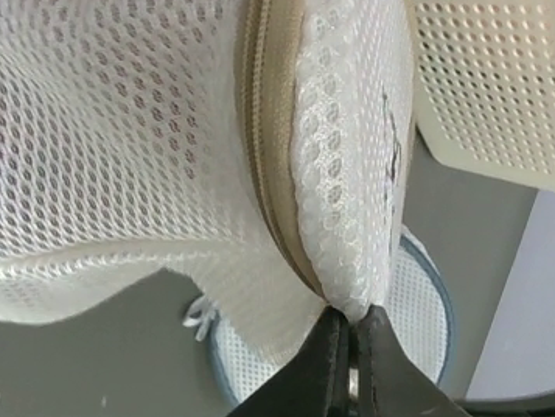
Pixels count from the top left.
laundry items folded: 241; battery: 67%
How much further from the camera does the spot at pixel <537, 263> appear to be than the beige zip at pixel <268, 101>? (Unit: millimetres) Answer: 625 millimeters
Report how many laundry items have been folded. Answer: 241 items
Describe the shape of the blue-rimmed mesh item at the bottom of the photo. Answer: It looks round, with a curved rim.
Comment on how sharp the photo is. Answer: The image is somewhat soft and low in resolution, though the mesh pattern can still be made out.
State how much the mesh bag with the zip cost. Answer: The photo doesn't show what the bag cost, so I can't tell.
